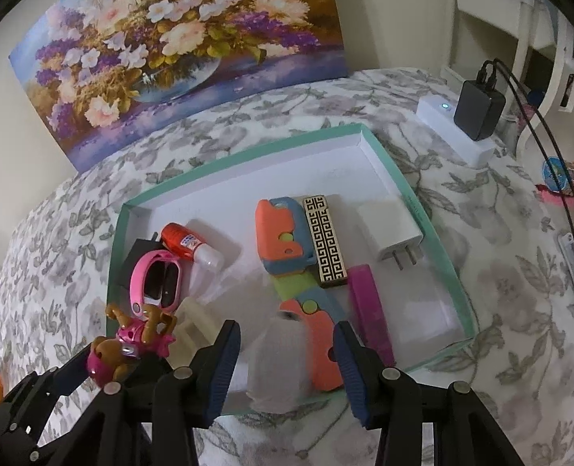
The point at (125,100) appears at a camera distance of 0.331 m.
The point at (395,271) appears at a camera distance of 0.184 m.
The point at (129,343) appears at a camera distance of 0.124 m.
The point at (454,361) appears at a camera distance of 0.140 m.
